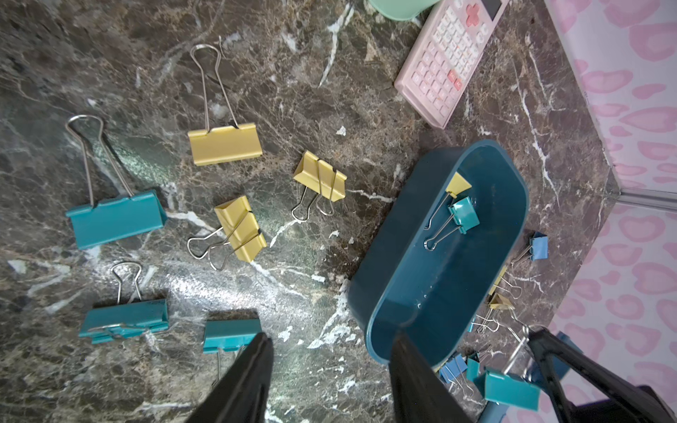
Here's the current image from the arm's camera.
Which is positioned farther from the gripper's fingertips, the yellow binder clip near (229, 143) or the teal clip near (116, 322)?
The teal clip.
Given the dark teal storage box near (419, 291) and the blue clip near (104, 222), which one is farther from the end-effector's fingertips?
The dark teal storage box.
